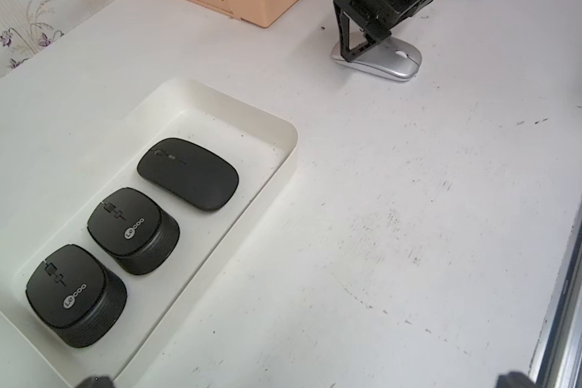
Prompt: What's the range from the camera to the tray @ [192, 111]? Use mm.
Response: 477

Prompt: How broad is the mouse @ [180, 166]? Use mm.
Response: 55

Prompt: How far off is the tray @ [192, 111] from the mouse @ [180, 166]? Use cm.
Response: 9.8

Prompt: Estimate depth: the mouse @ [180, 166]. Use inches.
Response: 15.8

